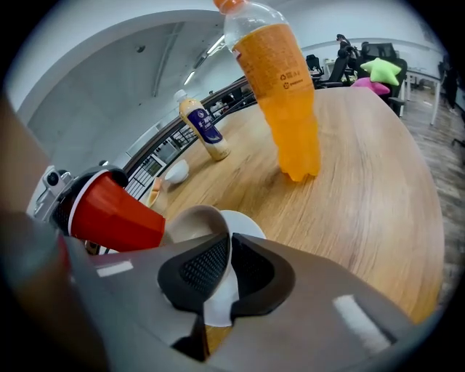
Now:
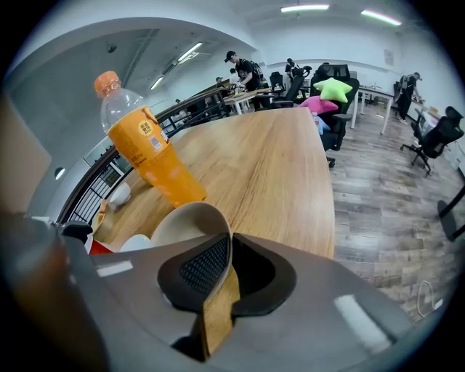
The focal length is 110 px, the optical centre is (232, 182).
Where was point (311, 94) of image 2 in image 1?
[359, 76]
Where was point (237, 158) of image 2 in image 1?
[328, 126]
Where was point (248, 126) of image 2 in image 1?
[317, 101]
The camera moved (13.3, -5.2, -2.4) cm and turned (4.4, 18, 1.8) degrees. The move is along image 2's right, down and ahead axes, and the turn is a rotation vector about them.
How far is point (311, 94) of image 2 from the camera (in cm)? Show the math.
In image 1: (359, 76)
Lens distortion: too large to triangulate
Depth by eye ≈ 84.5 cm
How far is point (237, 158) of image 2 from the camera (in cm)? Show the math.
In image 1: (328, 126)
Lens distortion: too large to triangulate
Depth by eye ≈ 28.1 cm
